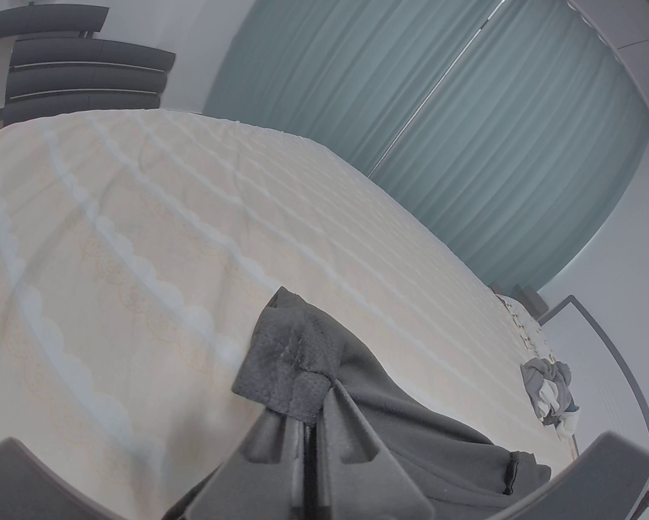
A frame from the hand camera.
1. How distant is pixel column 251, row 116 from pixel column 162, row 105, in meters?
0.754
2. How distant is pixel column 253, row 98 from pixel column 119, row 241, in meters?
1.897
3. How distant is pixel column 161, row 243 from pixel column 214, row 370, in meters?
0.112
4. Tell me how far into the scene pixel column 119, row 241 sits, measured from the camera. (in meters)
0.124
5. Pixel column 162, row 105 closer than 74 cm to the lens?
no
